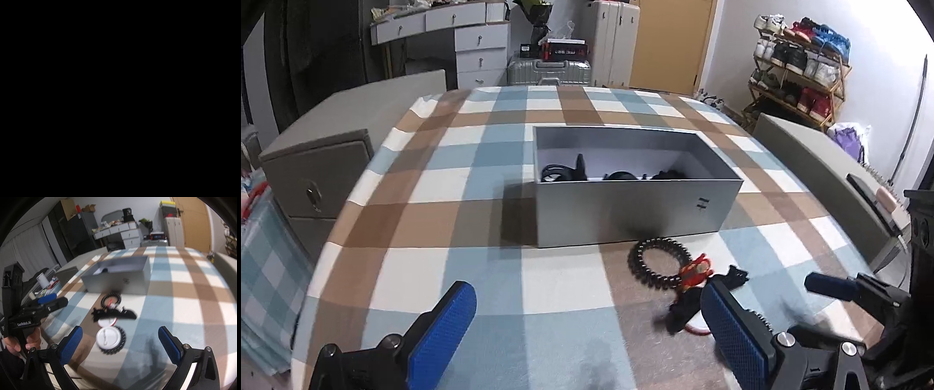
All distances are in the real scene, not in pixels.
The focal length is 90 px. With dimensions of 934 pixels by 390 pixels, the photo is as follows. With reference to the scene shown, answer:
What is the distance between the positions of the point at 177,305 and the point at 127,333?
0.12 m

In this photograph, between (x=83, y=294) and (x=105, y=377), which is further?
(x=83, y=294)

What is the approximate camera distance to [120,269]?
0.29m

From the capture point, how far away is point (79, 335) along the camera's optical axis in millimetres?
100

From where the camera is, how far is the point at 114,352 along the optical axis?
0.13 metres

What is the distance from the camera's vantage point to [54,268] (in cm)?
136.9

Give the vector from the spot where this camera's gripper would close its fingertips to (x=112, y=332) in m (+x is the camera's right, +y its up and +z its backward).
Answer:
(-0.016, -0.018, -0.019)

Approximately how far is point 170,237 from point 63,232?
2618 mm

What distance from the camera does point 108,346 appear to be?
0.13m

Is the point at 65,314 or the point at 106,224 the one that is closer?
the point at 65,314

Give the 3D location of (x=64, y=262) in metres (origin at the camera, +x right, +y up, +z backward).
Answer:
(-1.869, 1.259, -2.422)

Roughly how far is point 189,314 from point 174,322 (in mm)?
35

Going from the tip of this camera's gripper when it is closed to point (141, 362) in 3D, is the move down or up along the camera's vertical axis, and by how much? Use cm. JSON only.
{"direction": "down", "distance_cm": 5.4}

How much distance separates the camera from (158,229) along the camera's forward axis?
1.21 metres

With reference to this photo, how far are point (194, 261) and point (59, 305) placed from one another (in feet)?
1.51

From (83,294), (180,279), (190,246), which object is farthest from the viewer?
(190,246)

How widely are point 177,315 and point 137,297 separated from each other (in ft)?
0.33

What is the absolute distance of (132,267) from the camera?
10.43 inches

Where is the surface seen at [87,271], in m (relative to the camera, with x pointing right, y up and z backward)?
(-0.105, 0.090, -0.261)

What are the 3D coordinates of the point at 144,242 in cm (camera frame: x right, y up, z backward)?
(36.9, 92.8, -121.8)

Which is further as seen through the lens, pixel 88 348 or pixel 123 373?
pixel 88 348

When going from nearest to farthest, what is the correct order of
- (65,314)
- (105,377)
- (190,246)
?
(105,377)
(65,314)
(190,246)

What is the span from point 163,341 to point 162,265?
0.919 feet

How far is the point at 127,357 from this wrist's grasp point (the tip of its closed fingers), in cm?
5.2

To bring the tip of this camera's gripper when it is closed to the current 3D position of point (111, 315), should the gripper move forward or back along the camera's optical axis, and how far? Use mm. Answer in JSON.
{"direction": "forward", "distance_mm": 45}

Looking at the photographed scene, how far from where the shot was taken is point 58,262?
2456 mm

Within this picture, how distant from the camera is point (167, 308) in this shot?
162mm
